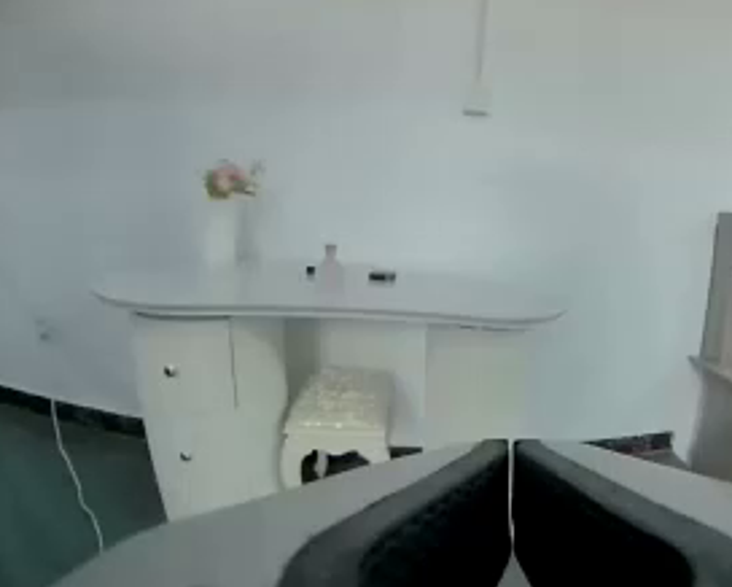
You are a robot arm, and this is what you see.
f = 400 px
Input: For this image, determine the depth of the spot at pixel (628, 405). (in feet)
Output: 4.4 ft
Input: i need the depth for the spot at pixel (396, 114)
(in feet)
Output: 4.1 ft
Input: Check if the spot at pixel (512, 154) is closer to camera than the spot at pixel (472, 346).
Output: no
Input: How much distance separates the camera from the spot at pixel (609, 262), in feet?
Output: 4.1 ft
Input: What's the distance to the spot at pixel (636, 173) from the camera position, in feet?
Output: 3.8 ft
Input: How far apart are the spot at pixel (512, 154) and the spot at pixel (396, 114) in real space, point to point, in feet?
Output: 1.3 ft
Input: Checking: how far is the spot at pixel (609, 262) from the spot at pixel (636, 173), in feet?
Output: 1.1 ft
Input: How far is the spot at pixel (291, 329) from where the picture was taken, in feet?
Output: 4.7 ft
